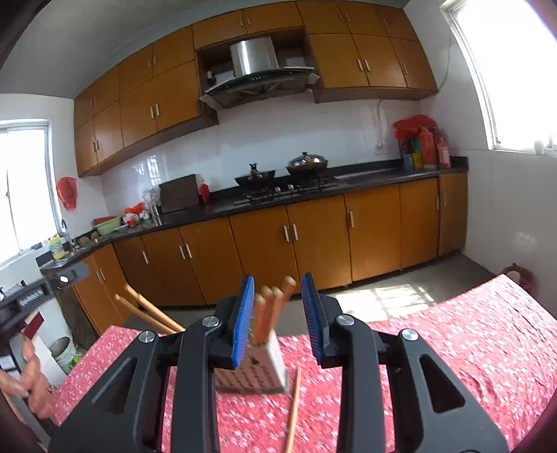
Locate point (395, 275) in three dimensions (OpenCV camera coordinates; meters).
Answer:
(0.940, 0.389, 1.503)

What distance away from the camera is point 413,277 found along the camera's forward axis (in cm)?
139.7

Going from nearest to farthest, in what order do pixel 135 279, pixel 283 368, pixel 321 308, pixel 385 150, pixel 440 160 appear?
1. pixel 321 308
2. pixel 283 368
3. pixel 440 160
4. pixel 135 279
5. pixel 385 150

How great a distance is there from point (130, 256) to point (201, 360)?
74.17 inches

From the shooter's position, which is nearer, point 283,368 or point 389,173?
point 283,368

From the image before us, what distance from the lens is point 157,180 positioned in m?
1.881

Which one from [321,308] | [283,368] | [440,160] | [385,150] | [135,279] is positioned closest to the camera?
[321,308]

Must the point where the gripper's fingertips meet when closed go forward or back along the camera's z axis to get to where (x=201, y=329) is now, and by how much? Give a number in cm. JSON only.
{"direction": "back", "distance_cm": 5.3}

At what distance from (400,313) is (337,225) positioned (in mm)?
717

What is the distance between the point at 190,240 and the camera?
1419 mm

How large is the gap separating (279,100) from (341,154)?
728 mm

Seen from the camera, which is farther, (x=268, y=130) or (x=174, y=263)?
(x=268, y=130)

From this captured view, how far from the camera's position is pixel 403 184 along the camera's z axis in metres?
1.272

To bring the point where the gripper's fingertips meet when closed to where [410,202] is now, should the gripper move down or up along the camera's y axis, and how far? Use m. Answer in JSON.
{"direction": "up", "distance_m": 0.201}

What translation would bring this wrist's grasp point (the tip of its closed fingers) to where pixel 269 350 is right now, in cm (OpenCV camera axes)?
(-1.2, 12.1, 11.2)

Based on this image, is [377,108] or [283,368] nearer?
[283,368]

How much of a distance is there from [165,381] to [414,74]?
212.9 cm

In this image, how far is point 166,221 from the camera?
151.8 centimetres

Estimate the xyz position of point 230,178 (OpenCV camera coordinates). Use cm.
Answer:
(-42.3, -42.6, 185.9)

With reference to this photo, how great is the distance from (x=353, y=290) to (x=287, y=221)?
719 millimetres

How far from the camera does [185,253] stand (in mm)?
1447

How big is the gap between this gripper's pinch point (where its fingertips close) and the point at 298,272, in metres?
1.382

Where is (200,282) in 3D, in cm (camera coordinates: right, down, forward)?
(-58.4, 42.4, 151.5)

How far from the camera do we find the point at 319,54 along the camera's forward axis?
1.217m

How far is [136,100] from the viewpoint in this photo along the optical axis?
1313 millimetres

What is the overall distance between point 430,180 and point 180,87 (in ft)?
6.596

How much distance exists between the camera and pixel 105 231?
1.673m
